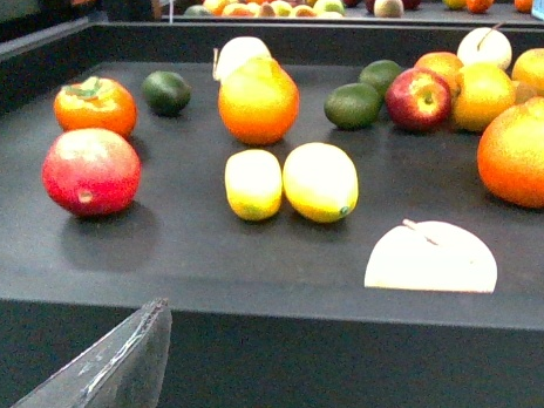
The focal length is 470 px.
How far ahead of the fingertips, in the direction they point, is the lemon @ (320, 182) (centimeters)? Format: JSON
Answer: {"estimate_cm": 28.0}
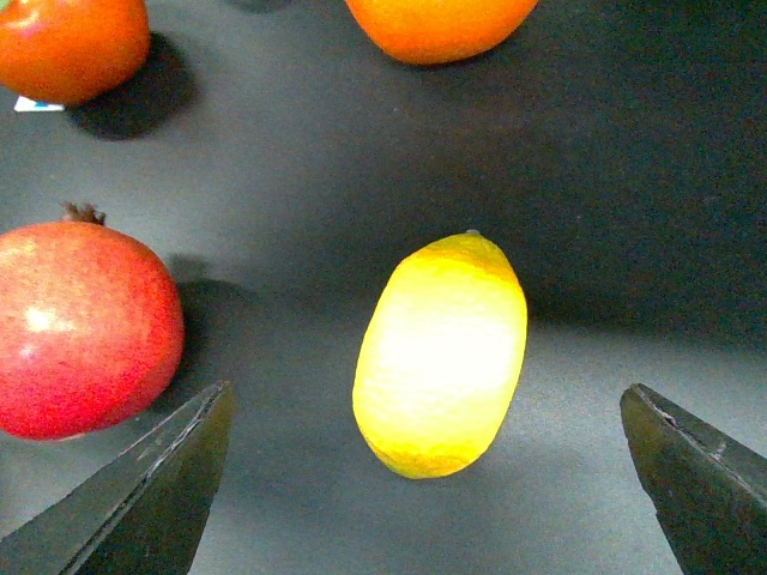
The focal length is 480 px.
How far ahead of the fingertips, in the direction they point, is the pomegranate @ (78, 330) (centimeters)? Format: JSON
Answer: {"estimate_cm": 4.6}
